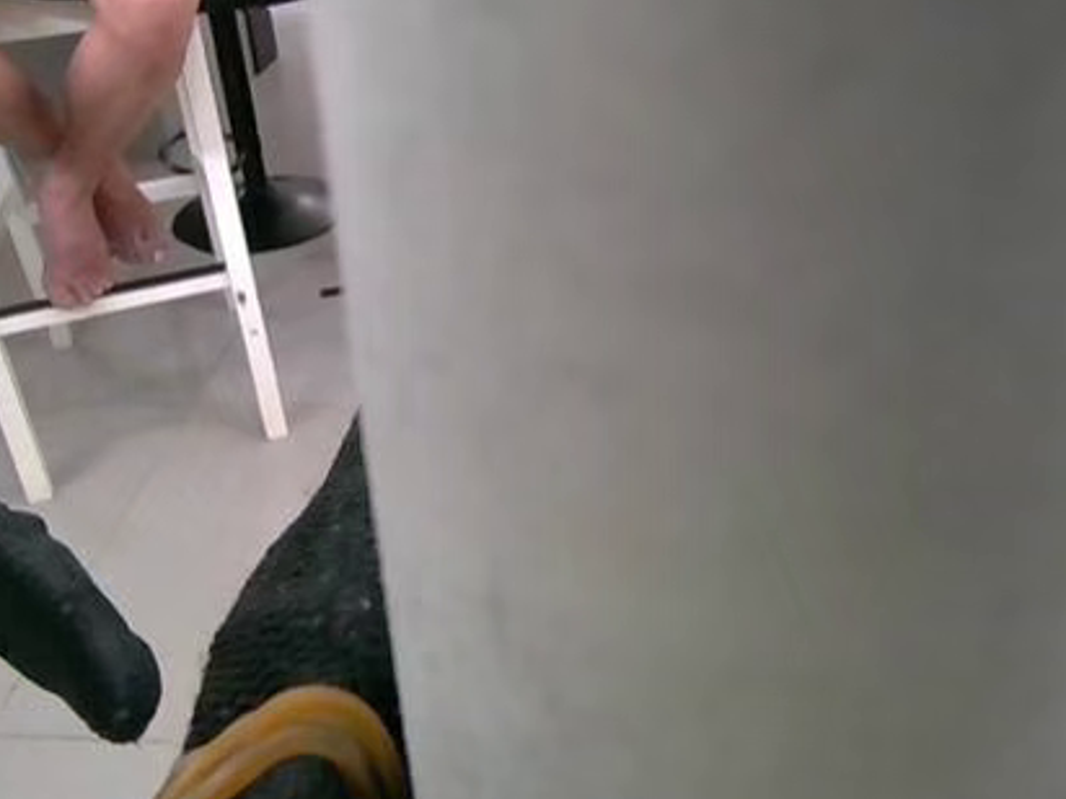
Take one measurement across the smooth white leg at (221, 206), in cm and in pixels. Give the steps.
True span ≈ 45.5 cm
Edge pixels: (190, 48), (268, 438)
Span in pixels = √((268 - 190)² + (438 - 48)²) = 398 px
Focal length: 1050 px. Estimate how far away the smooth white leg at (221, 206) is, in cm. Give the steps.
Distance = focal length · true span / span in pixels = 1050 · 45.5 / 398 = 120.0 cm
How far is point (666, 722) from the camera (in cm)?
6.3
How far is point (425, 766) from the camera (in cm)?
7.0
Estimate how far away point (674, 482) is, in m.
0.055
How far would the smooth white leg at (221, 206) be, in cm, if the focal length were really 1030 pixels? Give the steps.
Distance = focal length · true span / span in pixels = 1030 · 45.5 / 398 = 117.8 cm
